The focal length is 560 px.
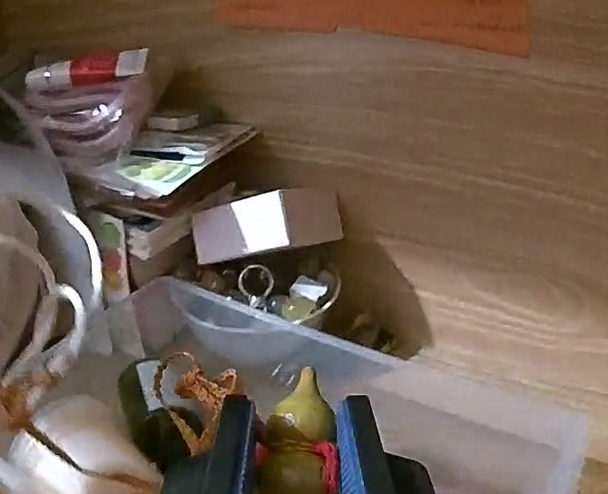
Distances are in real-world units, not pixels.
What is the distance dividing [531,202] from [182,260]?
213 mm

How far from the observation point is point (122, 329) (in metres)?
0.299

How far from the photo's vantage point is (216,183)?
0.354 meters

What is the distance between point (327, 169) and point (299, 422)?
0.833ft

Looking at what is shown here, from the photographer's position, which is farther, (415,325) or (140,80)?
(415,325)

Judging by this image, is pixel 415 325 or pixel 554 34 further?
pixel 415 325

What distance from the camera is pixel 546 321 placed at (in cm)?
31.9

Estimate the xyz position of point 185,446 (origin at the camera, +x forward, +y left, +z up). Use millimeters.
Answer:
(245, 55, -92)

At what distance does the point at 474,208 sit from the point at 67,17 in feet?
1.105

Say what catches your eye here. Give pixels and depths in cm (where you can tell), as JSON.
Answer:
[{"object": "pouch", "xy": [4, 261], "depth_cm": 11.7}, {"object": "green gourd", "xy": [293, 455], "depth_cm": 10.7}, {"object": "clear tub", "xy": [480, 446]}]

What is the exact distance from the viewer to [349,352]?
0.849ft

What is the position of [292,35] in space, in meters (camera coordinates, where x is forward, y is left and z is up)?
(0.324, 0.006, 0.129)

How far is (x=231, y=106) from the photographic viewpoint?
364 mm

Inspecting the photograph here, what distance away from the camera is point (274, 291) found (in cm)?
32.9

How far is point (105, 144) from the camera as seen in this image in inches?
12.20

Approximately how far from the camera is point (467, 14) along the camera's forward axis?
0.274 metres

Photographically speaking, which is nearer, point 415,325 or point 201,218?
point 201,218

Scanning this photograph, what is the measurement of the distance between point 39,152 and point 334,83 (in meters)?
0.176
